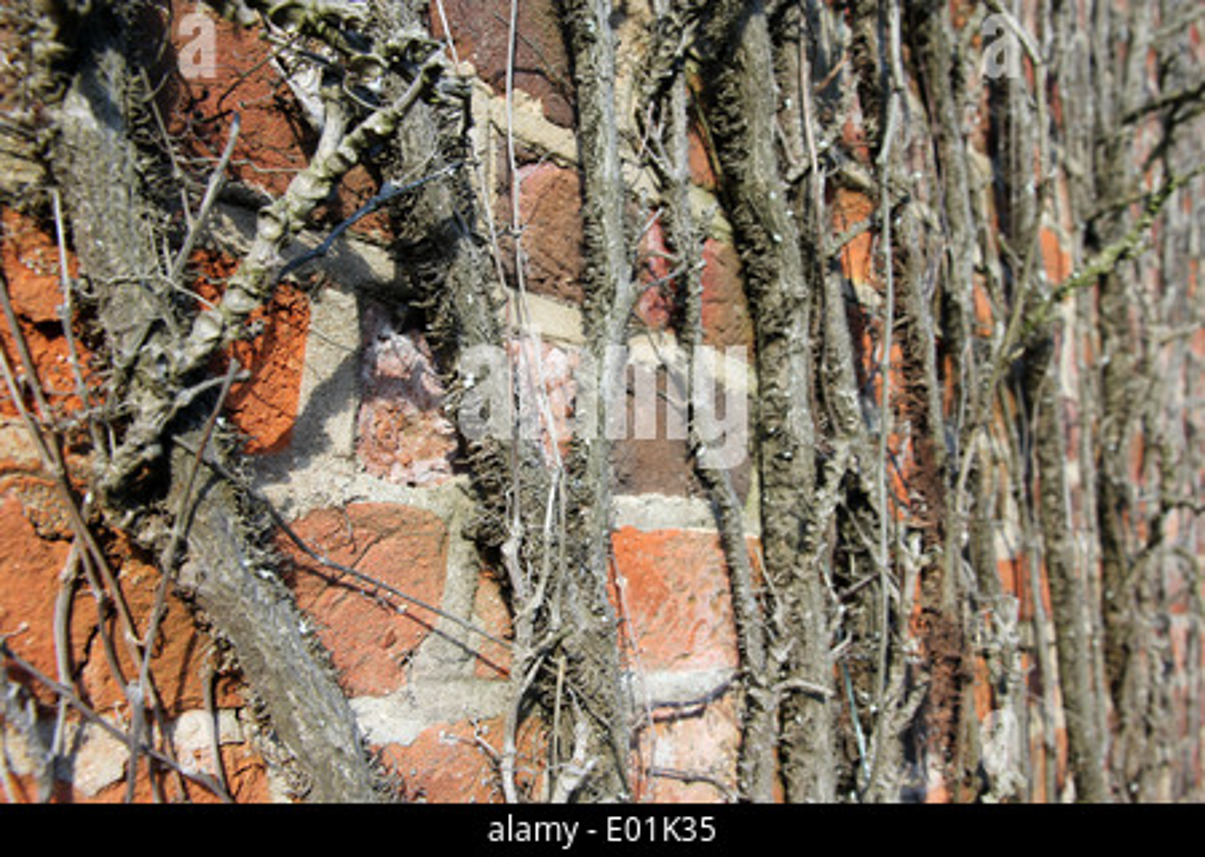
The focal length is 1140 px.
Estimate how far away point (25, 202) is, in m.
0.34
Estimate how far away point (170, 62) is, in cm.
36.4
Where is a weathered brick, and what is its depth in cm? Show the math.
Pixel: (354, 603)
Opposite edges: (370, 504), (370, 694)
Span in the image = 694 - 504 = 190 px
Real span ≈ 6.7 cm
Distance from the camera = focal length * real span / span in the image = 1140 * 6.7 / 190 = 40.2 cm
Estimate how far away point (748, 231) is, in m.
0.53
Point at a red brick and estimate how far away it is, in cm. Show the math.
Pixel: (263, 357)
Opposite edges: (231, 258), (279, 451)
Span in the image = sqrt((279 - 231)^2 + (451 - 258)^2) = 199 px
Real span ≈ 6.8 cm
Distance from the camera = focal length * real span / span in the image = 1140 * 6.8 / 199 = 39.0 cm
